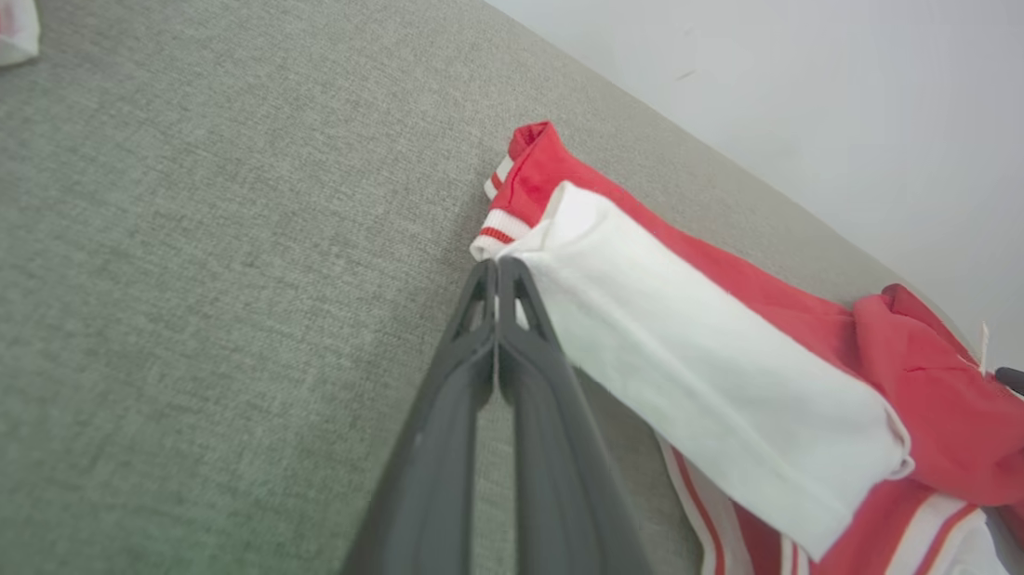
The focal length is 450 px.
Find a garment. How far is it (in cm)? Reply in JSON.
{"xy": [781, 424], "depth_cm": 12.3}
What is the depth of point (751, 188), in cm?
35.7
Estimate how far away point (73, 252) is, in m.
0.103
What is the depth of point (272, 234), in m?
0.129
